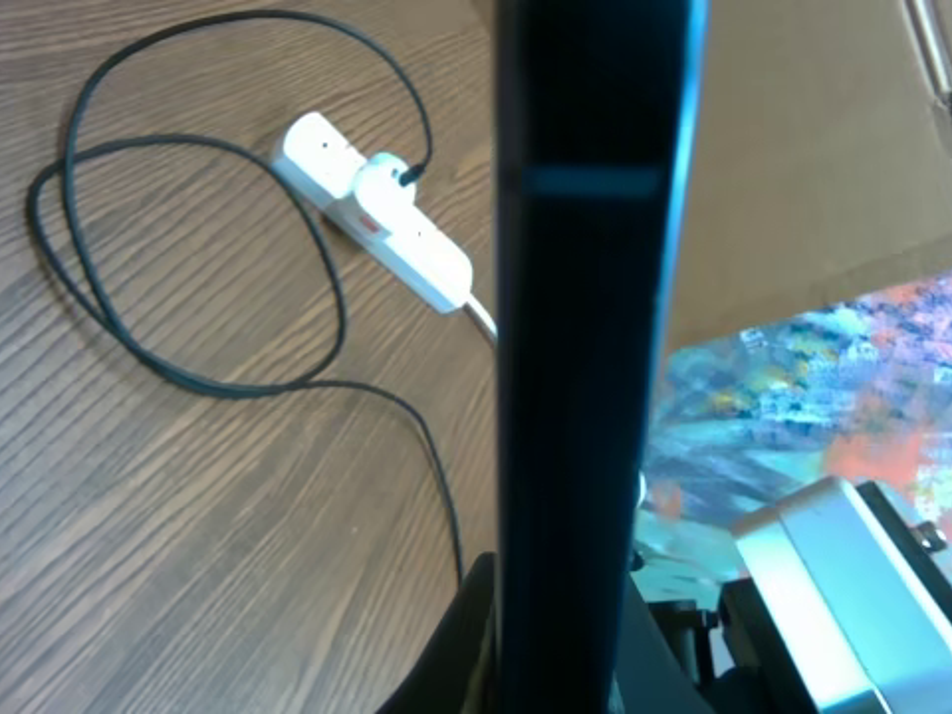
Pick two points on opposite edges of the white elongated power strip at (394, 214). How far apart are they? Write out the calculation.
Physical size ≈ 20.2 cm
Endpoints: (292, 125), (471, 281)
Size in the image = √((471 - 292)² + (281 - 125)²) = 237 px
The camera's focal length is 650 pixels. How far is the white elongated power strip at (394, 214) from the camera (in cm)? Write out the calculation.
Depth = focal length · physical size / size in the image = 650 · 20.2 / 237 = 55.4 cm
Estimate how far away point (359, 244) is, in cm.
54.4
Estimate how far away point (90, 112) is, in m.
0.394
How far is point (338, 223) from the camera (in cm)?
52.7
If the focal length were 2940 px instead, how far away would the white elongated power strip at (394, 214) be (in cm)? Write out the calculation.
Depth = focal length · physical size / size in the image = 2940 · 20.2 / 237 = 250.6 cm
